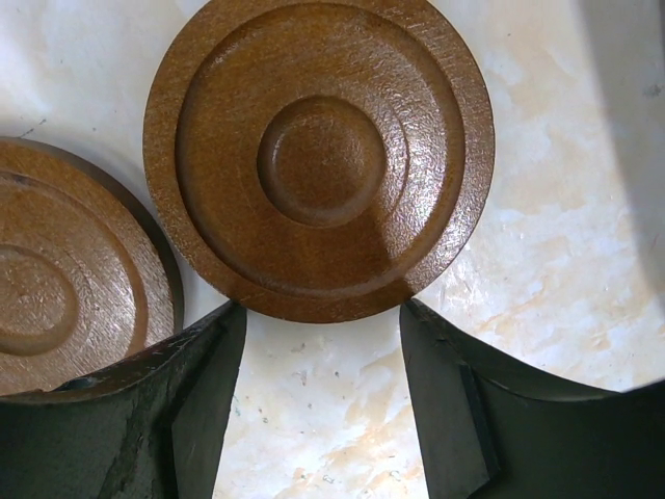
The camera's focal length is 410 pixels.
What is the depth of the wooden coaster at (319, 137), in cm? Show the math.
Physical span ≈ 10.9 cm
Opposite edges: (145, 161), (493, 161)
Apparent span = 493 − 145 = 348 px
Depth = focal length × physical span ÷ apparent span = 410 × 10.9 ÷ 348 = 12.8 cm
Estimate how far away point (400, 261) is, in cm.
13.9
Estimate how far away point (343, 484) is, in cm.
17.8
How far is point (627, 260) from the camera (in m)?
0.157
